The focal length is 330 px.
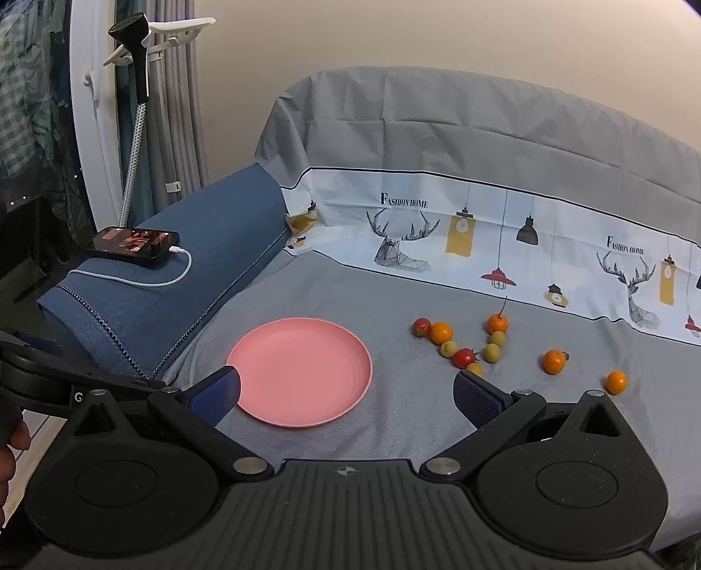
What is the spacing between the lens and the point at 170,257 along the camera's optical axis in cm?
42.1

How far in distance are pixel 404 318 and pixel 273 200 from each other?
38.7cm

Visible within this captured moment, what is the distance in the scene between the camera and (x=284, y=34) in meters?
0.748

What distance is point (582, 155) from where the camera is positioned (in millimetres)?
596

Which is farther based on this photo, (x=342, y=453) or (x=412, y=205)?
(x=412, y=205)

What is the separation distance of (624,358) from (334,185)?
29.16 inches

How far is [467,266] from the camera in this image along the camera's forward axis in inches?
26.98

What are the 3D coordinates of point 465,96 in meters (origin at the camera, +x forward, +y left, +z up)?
(0.627, -0.271, 0.456)

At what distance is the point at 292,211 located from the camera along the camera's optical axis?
721mm

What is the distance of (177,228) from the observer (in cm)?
48.4

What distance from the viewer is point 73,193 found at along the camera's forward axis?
136.5 cm

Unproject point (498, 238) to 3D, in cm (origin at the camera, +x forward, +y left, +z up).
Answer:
(71.5, -35.7, 13.2)

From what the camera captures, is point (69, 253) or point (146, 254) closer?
point (146, 254)

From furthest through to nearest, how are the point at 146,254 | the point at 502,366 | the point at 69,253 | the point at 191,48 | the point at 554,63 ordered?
the point at 69,253 → the point at 191,48 → the point at 554,63 → the point at 502,366 → the point at 146,254

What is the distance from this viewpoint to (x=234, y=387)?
12.1cm

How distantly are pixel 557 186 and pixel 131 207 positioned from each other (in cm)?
116.5

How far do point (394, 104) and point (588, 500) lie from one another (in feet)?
2.616

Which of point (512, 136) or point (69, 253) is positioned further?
point (69, 253)

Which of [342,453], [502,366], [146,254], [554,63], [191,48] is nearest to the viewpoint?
[342,453]

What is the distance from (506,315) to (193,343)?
53.8 centimetres

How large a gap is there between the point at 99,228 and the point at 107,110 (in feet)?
1.403

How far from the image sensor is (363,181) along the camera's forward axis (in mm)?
760

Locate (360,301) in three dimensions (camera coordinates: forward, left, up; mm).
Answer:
(593, -23, -14)
